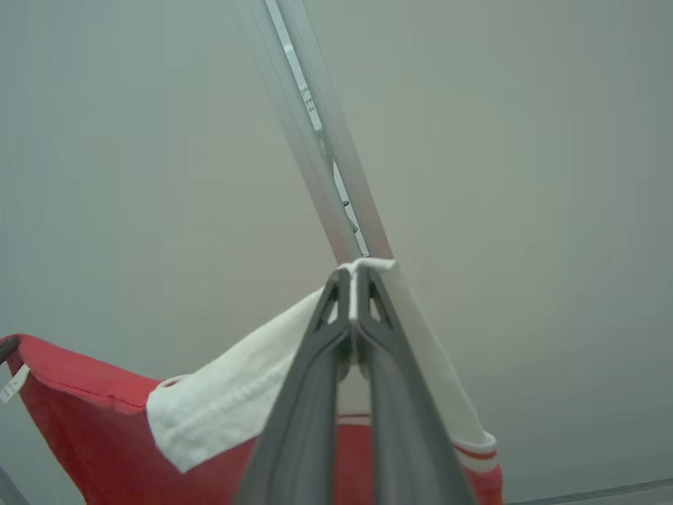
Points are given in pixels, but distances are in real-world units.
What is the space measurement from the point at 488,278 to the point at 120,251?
57.4 cm

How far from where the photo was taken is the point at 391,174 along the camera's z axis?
1.536 feet

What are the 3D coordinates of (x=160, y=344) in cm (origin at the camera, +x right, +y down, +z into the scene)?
(-30.4, 15.9, 59.7)

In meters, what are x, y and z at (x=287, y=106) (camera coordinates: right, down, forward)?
(-0.066, -0.197, 0.466)

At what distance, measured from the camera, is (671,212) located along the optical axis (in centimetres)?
41.2

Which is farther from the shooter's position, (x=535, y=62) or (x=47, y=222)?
(x=47, y=222)

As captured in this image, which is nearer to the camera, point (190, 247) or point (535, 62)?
point (535, 62)

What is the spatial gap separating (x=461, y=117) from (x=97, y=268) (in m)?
0.62

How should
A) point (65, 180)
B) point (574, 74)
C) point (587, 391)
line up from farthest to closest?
point (65, 180), point (587, 391), point (574, 74)

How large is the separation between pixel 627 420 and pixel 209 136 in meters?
0.73

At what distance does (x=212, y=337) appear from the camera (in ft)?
1.89

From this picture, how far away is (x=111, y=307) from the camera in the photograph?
1.964ft

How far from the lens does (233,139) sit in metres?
0.49

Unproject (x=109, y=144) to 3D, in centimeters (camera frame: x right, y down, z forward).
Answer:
(-34.8, -16.6, 52.5)

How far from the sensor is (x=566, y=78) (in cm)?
40.2

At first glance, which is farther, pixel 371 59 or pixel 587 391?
pixel 587 391

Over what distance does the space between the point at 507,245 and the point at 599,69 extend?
9.19 inches

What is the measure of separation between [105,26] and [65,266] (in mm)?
393

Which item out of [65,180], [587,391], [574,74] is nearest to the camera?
[574,74]

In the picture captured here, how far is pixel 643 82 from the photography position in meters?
0.39

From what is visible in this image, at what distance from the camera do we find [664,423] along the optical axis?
47.4 cm

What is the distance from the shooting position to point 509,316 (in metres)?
0.48

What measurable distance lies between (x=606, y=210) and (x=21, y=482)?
1274 mm
